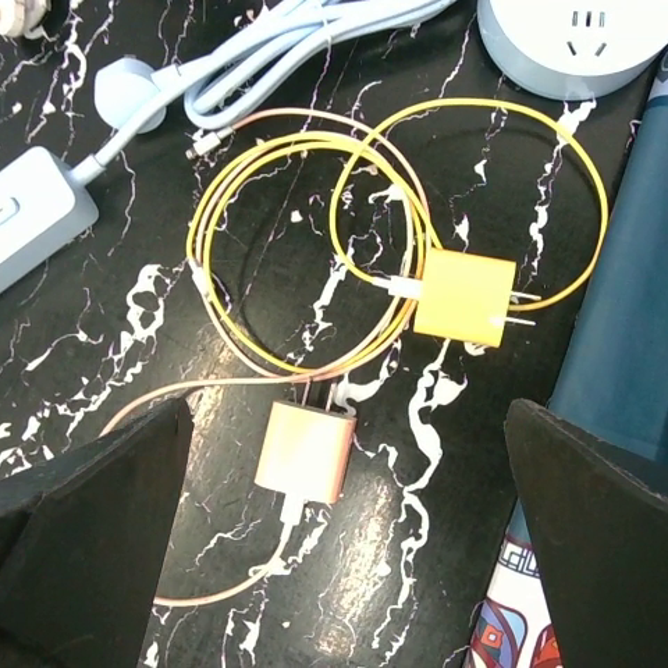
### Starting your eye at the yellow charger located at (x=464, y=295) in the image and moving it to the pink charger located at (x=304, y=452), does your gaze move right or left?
left

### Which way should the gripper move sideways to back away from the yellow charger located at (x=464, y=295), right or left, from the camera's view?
left

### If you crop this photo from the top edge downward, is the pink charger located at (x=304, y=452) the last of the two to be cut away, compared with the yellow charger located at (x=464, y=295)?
yes

